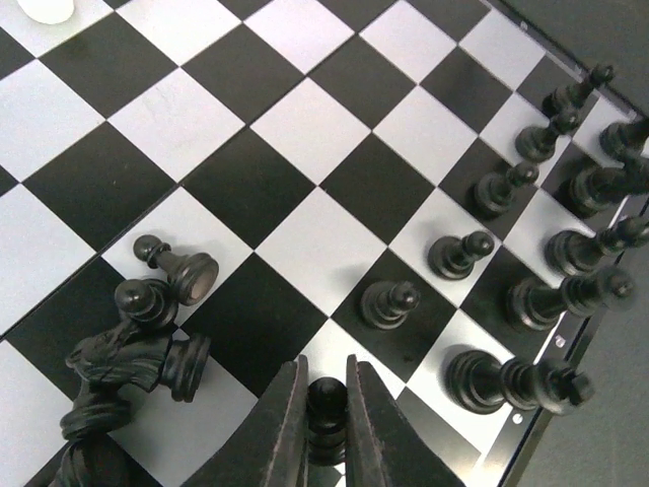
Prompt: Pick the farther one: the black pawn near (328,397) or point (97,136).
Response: I'd go with point (97,136).

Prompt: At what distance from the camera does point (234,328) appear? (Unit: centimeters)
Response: 11.7 centimeters, roughly.

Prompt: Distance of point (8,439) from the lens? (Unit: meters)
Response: Roughly 0.099 meters from the viewpoint.

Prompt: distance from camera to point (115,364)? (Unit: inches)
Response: Point (115,364) sits about 3.8 inches away.

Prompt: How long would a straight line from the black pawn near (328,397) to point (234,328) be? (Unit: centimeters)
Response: 4.0 centimeters

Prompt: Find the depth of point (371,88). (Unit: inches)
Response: 6.0 inches from the camera.

